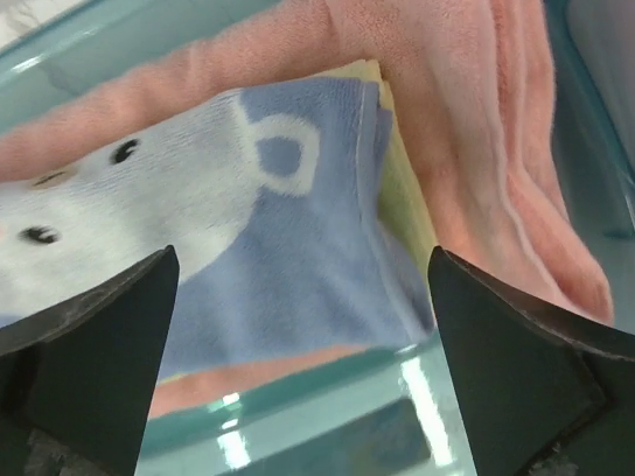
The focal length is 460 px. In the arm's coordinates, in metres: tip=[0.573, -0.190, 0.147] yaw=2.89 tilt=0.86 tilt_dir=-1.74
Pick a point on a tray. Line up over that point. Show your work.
Tray: at (625, 222)
Spot straight below the gripper: (313, 246)
Error right in the image: about 0.122 m
Error up in the image: about 0.011 m
Image right, in the arm's axes = (cos(yaw), sin(yaw)) = (cos(2.89), sin(2.89)) = (-0.969, 0.249)
Image up, in the arm's axes = (-sin(yaw), cos(yaw)) = (-0.249, -0.969)
Move = error right * image right + error up * image up = 0.122 * (-0.969, 0.249) + 0.011 * (-0.249, -0.969) = (-0.121, 0.020) m
New position = tip + move = (0.573, -0.190) + (-0.121, 0.020) = (0.452, -0.170) m
Length of the move = sqrt((-0.121)^2 + 0.020^2) = 0.123 m
Lined up already (within 0.02 m)? 0.123 >= 0.02, so no
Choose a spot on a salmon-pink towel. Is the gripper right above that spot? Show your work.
Salmon-pink towel: at (461, 70)
Spot straight below the gripper: (313, 246)
Error right in the image: about 0.056 m
Error up in the image: about 0.066 m
Image right, in the arm's axes = (cos(yaw), sin(yaw)) = (cos(2.89), sin(2.89)) = (-0.969, 0.249)
Image up, in the arm's axes = (-sin(yaw), cos(yaw)) = (-0.249, -0.969)
Move = error right * image right + error up * image up = 0.056 * (-0.969, 0.249) + 0.066 * (-0.249, -0.969) = (-0.071, -0.050) m
New position = tip + move = (0.573, -0.190) + (-0.071, -0.050) = (0.502, -0.240) m
Length of the move = sqrt((-0.071)^2 + (-0.050)^2) = 0.087 m
Lined up (within 0.02 m)? 0.087 >= 0.02, so no
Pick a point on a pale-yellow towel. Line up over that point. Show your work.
Pale-yellow towel: at (403, 193)
Spot straight below the gripper: (313, 246)
Error right in the image: about 0.040 m
Error up in the image: about 0.023 m
Image right, in the arm's axes = (cos(yaw), sin(yaw)) = (cos(2.89), sin(2.89)) = (-0.969, 0.249)
Image up, in the arm's axes = (-sin(yaw), cos(yaw)) = (-0.249, -0.969)
Move = error right * image right + error up * image up = 0.040 * (-0.969, 0.249) + 0.023 * (-0.249, -0.969) = (-0.044, -0.012) m
New position = tip + move = (0.573, -0.190) + (-0.044, -0.012) = (0.529, -0.202) m
Length of the move = sqrt((-0.044)^2 + (-0.012)^2) = 0.046 m
Lined up already (within 0.02 m)? 0.046 >= 0.02, so no
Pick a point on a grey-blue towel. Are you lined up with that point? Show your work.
Grey-blue towel: at (286, 268)
Spot straight below the gripper: (313, 246)
Error right in the image: about -0.013 m
Error up in the image: about -0.011 m
Image right, in the arm's axes = (cos(yaw), sin(yaw)) = (cos(2.89), sin(2.89)) = (-0.969, 0.249)
Image up, in the arm's axes = (-sin(yaw), cos(yaw)) = (-0.249, -0.969)
Move = error right * image right + error up * image up = -0.013 * (-0.969, 0.249) + (-0.011) * (-0.249, -0.969) = (0.015, 0.007) m
New position = tip + move = (0.573, -0.190) + (0.015, 0.007) = (0.588, -0.183) m
Length of the move = sqrt(0.015^2 + 0.007^2) = 0.017 m
Lined up (within 0.02 m)? 0.017 < 0.02, so yes
